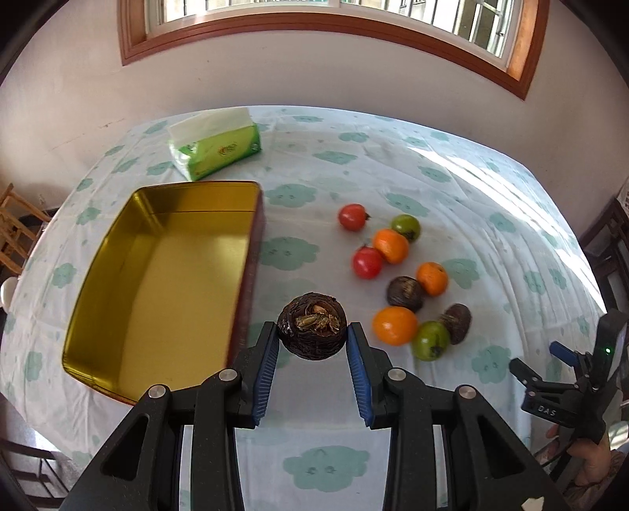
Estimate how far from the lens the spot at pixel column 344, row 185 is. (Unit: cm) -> 33.1 cm
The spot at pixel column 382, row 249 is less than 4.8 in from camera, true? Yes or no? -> no
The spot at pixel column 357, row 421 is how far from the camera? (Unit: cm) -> 16.8 cm
